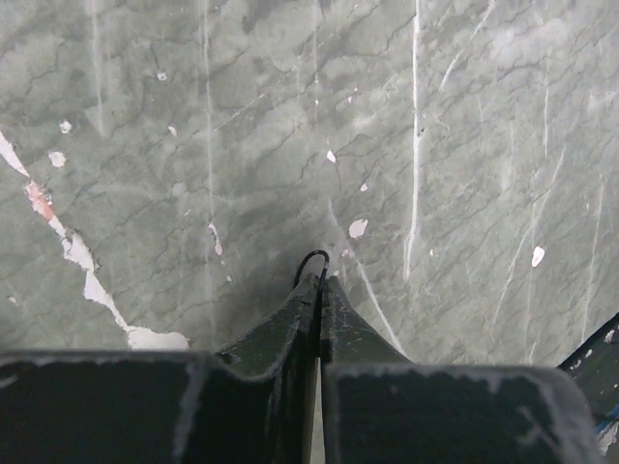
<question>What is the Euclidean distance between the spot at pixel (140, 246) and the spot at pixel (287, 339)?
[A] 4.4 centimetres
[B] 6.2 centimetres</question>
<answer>B</answer>
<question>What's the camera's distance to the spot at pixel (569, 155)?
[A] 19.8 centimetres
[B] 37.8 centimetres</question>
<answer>A</answer>
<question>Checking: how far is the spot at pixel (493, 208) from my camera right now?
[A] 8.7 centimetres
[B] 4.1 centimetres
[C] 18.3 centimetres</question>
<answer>C</answer>
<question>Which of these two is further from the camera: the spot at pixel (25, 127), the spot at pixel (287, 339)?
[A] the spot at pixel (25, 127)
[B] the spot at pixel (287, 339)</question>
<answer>A</answer>
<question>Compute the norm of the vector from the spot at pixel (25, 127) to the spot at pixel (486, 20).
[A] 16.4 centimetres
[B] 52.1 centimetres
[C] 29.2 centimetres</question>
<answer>A</answer>
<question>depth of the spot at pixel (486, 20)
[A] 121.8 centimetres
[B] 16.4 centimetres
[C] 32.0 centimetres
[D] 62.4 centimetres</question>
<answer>B</answer>
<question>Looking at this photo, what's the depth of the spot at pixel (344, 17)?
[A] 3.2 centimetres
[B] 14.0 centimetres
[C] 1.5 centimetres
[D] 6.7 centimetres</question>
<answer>B</answer>
